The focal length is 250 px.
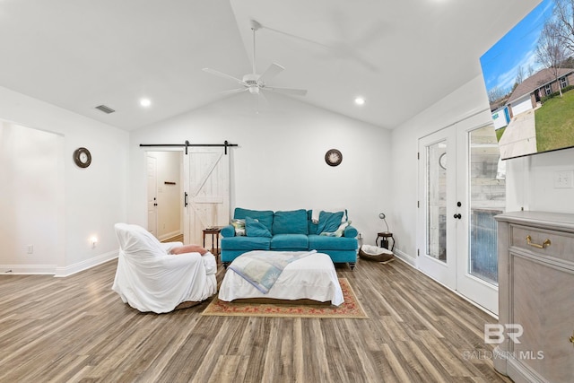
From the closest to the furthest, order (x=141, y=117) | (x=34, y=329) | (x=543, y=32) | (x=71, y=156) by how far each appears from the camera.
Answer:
1. (x=543, y=32)
2. (x=34, y=329)
3. (x=71, y=156)
4. (x=141, y=117)

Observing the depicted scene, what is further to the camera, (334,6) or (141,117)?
(141,117)

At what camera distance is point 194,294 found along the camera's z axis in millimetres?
2814

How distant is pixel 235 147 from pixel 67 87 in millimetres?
2733

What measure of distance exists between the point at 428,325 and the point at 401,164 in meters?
3.15

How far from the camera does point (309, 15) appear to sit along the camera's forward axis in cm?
267

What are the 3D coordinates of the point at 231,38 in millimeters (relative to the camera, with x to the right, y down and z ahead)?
(-763, -2120, 3520)

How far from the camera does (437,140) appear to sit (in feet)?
11.8

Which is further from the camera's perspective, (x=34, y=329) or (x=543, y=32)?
(x=34, y=329)

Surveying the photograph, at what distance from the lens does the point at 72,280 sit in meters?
3.69

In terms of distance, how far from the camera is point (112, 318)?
8.36 ft

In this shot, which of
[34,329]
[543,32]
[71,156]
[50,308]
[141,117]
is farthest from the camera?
[141,117]

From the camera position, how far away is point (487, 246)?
2.73m

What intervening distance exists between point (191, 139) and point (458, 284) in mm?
5210

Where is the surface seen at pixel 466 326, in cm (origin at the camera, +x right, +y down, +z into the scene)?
(167, 125, 236)

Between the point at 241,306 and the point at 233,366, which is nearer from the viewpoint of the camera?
the point at 233,366

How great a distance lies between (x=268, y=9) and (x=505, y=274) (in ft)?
10.6

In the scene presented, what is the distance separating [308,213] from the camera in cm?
496

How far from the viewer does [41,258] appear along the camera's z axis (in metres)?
4.02

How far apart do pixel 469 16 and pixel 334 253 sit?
328cm

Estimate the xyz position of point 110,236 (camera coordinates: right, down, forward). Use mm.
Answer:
(-3375, 859, 4875)

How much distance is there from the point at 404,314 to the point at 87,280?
13.8 ft

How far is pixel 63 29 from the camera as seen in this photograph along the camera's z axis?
2611mm
